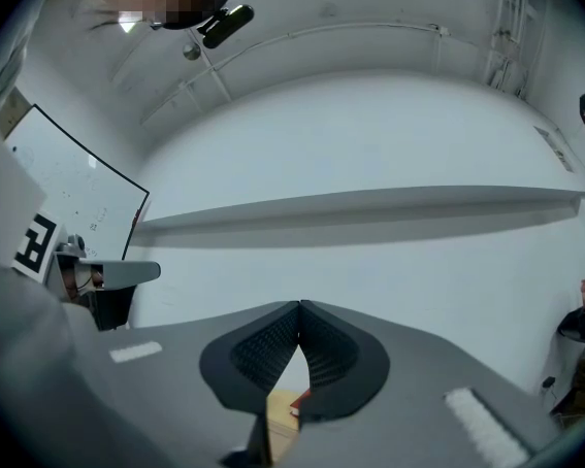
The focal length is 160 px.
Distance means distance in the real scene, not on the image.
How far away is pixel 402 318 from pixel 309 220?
1.748 feet

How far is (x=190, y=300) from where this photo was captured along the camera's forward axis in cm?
71.4

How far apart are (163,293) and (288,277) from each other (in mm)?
821

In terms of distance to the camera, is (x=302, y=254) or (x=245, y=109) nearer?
(x=302, y=254)

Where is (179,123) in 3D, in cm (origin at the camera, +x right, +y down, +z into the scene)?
(-165.9, -156.2, 165.7)

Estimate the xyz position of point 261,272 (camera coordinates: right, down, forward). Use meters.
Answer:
(-0.133, 0.167, 0.660)

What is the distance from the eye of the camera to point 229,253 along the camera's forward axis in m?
0.746

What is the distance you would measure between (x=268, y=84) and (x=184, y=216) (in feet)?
5.254

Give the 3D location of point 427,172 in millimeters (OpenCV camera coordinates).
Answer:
(498, -221, 435)

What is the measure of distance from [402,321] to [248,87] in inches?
89.22

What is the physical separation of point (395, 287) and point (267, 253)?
530 mm

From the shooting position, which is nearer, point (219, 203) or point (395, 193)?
point (395, 193)

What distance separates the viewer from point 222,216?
757mm

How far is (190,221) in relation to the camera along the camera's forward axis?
2.721 feet

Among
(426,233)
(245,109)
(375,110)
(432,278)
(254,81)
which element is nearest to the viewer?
(432,278)

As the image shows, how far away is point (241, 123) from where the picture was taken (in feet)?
3.245

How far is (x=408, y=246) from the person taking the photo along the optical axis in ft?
1.697

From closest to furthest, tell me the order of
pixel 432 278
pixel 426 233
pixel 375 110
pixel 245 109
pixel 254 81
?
1. pixel 432 278
2. pixel 426 233
3. pixel 375 110
4. pixel 245 109
5. pixel 254 81

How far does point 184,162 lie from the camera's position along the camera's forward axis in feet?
3.394

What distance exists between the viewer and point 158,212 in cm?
85.7

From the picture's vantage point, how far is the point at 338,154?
585 millimetres

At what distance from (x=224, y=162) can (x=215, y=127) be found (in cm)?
68.6

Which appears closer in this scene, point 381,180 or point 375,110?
point 381,180
